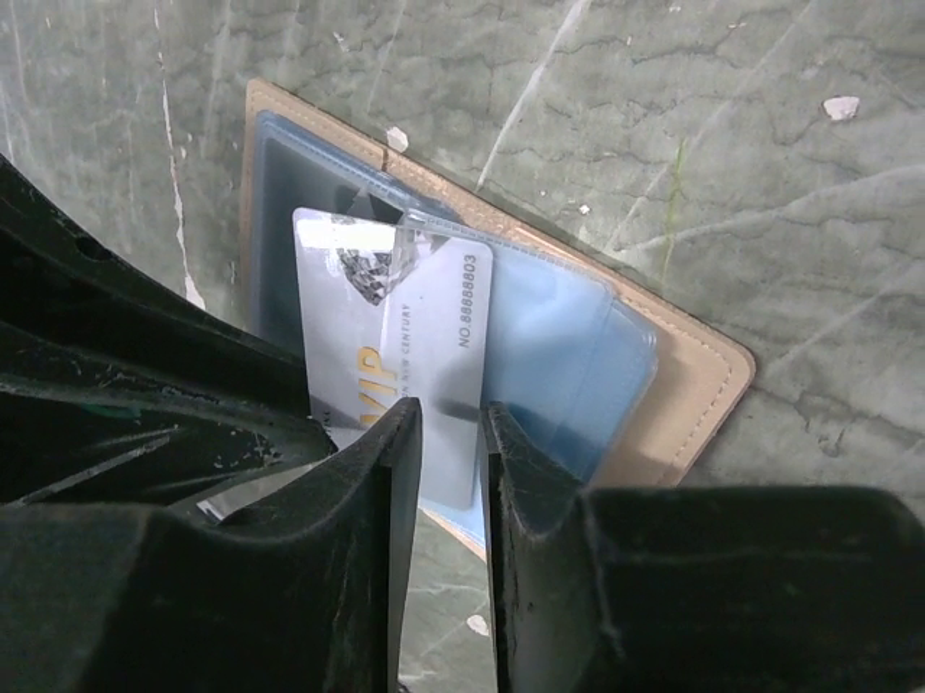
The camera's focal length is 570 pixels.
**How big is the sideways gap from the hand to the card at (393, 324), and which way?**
left 1.8cm

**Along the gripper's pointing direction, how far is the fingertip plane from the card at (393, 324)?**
1.9cm

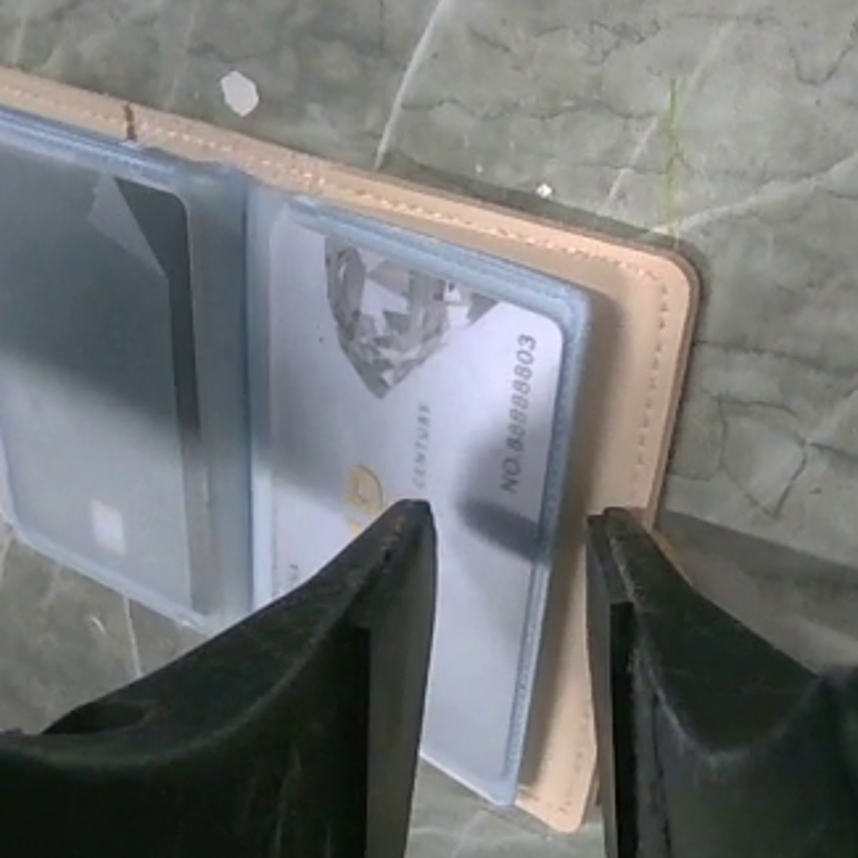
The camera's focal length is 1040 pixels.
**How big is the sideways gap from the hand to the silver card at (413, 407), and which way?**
left 1.8cm

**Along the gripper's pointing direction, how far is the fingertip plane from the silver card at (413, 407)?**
1.6cm

